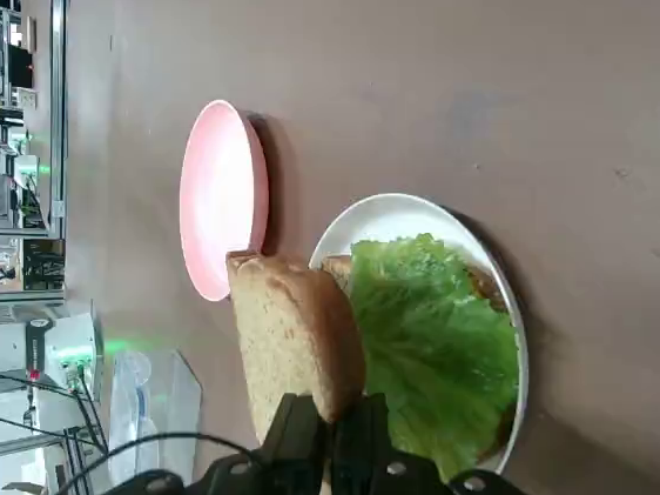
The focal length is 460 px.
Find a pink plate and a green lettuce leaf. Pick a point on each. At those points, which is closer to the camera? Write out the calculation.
Pink plate: pixel (224, 176), depth ≈ 48.1 cm
Green lettuce leaf: pixel (442, 355), depth ≈ 20.9 cm
Compare the depths: 20.9 < 48.1
Closer: green lettuce leaf
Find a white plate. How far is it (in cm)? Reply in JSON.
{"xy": [384, 216], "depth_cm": 27.8}
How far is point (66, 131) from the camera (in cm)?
208.6
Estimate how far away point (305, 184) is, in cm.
36.9
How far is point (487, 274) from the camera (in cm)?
21.6
